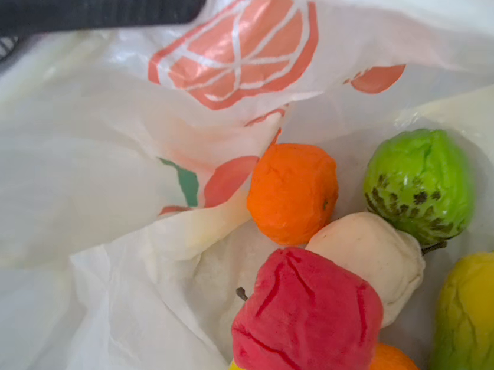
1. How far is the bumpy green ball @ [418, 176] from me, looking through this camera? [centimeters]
23.7cm
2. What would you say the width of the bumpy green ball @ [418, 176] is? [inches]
2.5in
